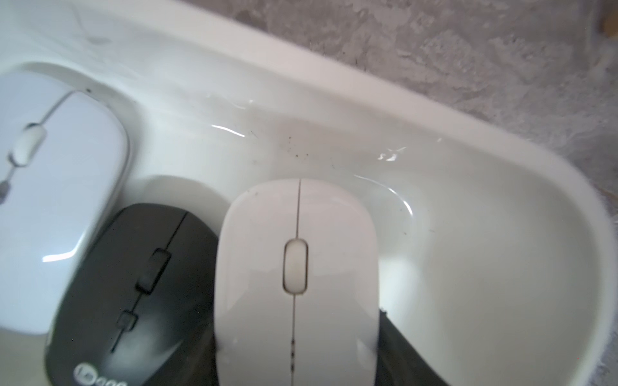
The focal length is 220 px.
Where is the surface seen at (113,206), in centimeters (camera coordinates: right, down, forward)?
(-8.6, 0.7, 10.2)

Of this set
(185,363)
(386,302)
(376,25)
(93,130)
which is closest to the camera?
(185,363)

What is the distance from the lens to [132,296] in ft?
0.288

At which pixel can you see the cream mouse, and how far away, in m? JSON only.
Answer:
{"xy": [295, 267], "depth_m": 0.069}

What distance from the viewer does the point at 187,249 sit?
0.091 metres

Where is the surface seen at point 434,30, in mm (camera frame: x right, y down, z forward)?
(69, -75, 108)

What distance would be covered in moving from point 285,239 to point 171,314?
0.063 meters

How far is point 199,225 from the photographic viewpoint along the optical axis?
0.302 feet

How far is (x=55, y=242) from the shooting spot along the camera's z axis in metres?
0.087

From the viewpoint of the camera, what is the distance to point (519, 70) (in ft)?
0.376

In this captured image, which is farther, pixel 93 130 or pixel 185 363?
pixel 93 130

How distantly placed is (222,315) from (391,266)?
100mm

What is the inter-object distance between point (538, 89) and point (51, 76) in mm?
230

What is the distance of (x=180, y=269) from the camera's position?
90mm

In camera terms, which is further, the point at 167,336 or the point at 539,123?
the point at 539,123

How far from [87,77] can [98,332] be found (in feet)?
0.326

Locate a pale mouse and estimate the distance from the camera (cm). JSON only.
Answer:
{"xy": [50, 160], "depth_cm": 8.0}

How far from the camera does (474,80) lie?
11.4 cm

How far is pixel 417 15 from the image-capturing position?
0.106 m
